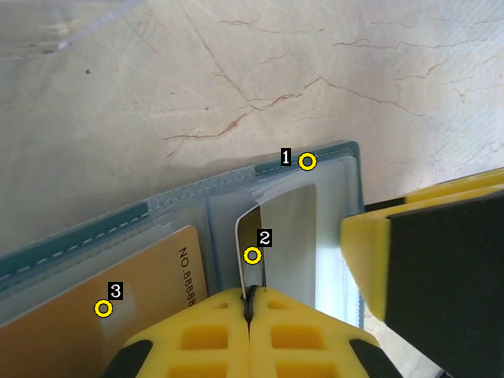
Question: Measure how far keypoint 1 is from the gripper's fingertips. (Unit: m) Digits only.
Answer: 0.060

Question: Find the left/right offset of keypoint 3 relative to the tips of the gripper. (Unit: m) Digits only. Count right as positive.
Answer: -0.037

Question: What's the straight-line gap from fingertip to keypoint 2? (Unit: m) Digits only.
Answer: 0.019

